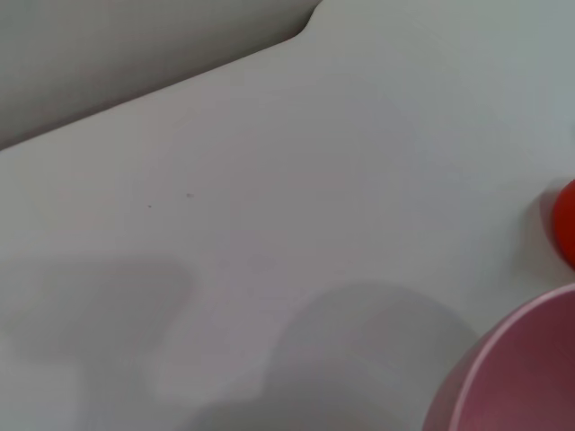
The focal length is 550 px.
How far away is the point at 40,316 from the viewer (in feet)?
0.92

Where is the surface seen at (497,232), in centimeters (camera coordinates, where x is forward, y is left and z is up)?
(36.9, -14.4, -1.0)

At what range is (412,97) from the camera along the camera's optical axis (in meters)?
0.42

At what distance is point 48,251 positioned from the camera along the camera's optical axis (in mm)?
297

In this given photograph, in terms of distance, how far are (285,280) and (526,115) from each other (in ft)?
0.82

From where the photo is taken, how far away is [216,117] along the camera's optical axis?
1.210ft

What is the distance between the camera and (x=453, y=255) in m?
0.35

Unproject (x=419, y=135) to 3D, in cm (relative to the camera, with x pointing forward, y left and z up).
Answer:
(39.8, -10.0, 6.0)

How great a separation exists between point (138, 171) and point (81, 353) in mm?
114

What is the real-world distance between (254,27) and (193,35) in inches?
2.27

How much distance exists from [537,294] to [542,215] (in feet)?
0.21

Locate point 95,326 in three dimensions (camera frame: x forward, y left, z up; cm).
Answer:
(28.3, 9.5, -5.6)

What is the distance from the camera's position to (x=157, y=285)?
0.30m

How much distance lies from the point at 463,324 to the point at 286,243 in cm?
11.6

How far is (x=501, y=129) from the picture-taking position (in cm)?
41.9

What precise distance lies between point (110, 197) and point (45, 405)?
0.389 ft

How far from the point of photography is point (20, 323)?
276 millimetres

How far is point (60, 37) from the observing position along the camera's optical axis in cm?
31.9
